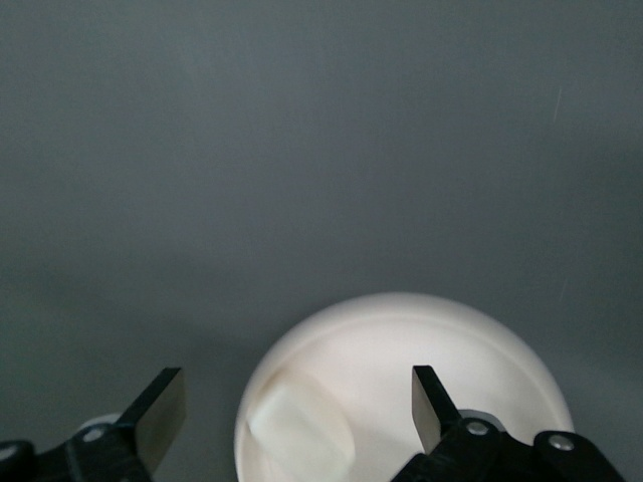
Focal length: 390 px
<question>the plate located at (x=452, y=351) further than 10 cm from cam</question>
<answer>yes</answer>
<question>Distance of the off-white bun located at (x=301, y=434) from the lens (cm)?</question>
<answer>approximately 25.1 cm</answer>
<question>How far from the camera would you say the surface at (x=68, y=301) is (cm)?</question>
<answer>approximately 27.6 cm</answer>
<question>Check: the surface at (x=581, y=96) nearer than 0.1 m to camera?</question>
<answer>no</answer>
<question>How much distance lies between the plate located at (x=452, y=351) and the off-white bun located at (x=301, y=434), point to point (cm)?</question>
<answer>approximately 11.0 cm</answer>
